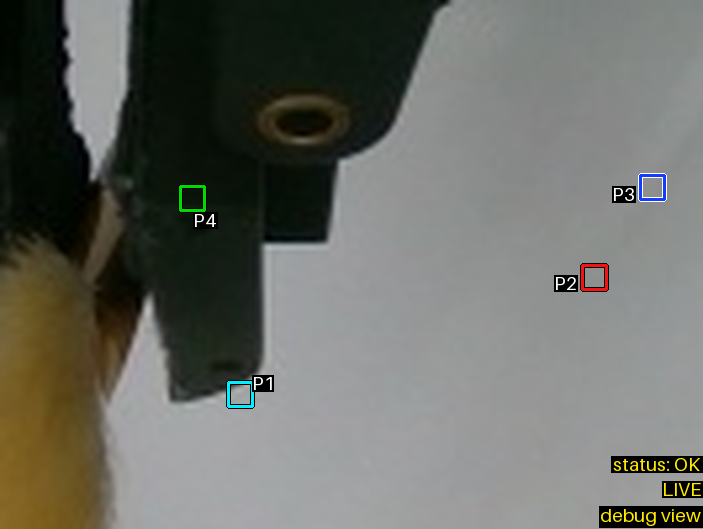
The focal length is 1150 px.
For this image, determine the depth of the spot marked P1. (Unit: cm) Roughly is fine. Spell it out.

Twenty-eight centimetres

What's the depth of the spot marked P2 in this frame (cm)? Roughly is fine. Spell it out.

Twenty-seven centimetres

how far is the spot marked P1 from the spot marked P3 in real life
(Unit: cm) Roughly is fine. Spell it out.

Eleven centimetres

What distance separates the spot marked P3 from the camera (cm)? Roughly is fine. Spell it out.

Twenty-six centimetres

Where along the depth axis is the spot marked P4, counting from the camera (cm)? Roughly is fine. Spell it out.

Eight centimetres

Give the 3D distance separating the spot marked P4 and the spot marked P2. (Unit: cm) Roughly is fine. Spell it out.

Twenty centimetres

